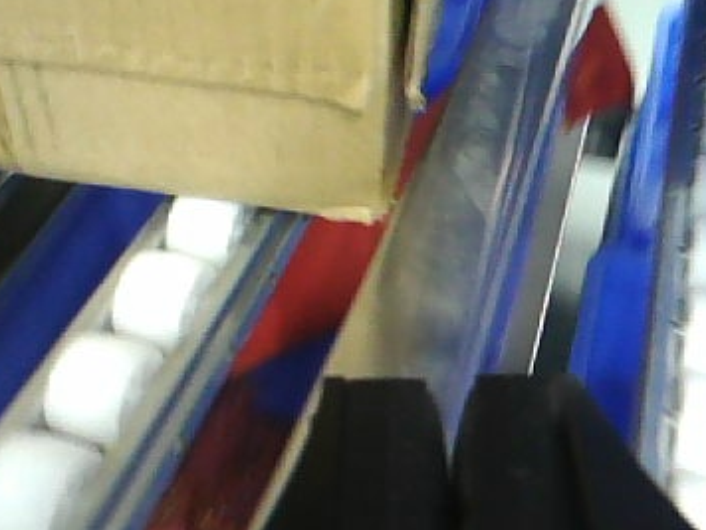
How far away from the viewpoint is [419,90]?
0.281 m

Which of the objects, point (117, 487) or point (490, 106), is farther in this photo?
point (490, 106)

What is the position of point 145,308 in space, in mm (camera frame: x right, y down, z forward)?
(-62, 13, 305)

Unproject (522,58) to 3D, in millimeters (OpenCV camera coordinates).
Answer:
(64, -79, 364)

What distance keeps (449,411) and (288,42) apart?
10.8 cm

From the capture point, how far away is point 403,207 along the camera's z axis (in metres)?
0.298

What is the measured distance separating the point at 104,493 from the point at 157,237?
88mm

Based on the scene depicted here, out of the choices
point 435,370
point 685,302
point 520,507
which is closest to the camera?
point 520,507

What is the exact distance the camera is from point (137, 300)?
0.306m

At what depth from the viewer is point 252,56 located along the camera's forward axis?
0.273 meters

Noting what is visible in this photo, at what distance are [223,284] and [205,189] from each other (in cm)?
3.1

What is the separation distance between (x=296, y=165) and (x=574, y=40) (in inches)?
5.94

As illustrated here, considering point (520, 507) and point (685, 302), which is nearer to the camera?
point (520, 507)

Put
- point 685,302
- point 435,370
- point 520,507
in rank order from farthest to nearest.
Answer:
point 685,302, point 435,370, point 520,507

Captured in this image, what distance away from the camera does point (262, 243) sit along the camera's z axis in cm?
33.4

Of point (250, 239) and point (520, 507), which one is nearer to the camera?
point (520, 507)

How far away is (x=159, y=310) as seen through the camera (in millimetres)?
306

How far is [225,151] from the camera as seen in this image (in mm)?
307

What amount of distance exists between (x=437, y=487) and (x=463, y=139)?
9.41 inches

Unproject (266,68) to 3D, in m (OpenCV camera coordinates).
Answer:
(-0.024, -0.055, 0.276)

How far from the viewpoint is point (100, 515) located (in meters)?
0.269

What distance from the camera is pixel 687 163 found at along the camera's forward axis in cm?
35.9

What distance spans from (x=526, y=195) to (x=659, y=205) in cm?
6.0
